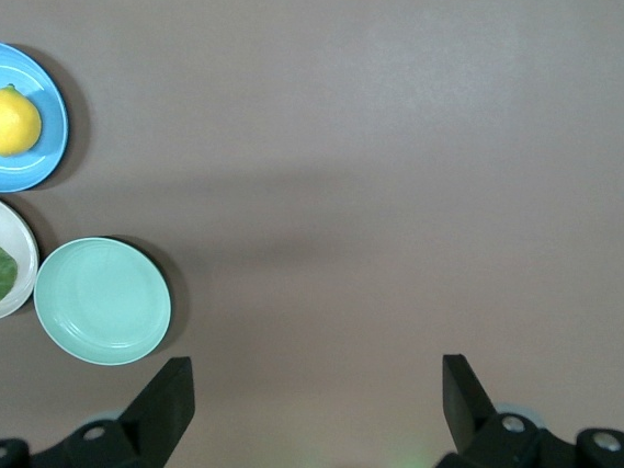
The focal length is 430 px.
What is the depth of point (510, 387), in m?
0.647
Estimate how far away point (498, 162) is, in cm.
57.4
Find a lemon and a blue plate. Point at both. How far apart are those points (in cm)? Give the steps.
Lemon: pixel (13, 121), depth ≈ 53.2 cm
Blue plate: pixel (50, 150), depth ≈ 57.7 cm
Offset across the image ≈ 3.5 cm
Depth offset = 57.7 - 53.2 = 4.5 cm
Distance = √(offset across the image² + depth offset²) = √(3.5² + 4.5²) = 5.7 cm
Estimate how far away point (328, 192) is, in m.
0.590
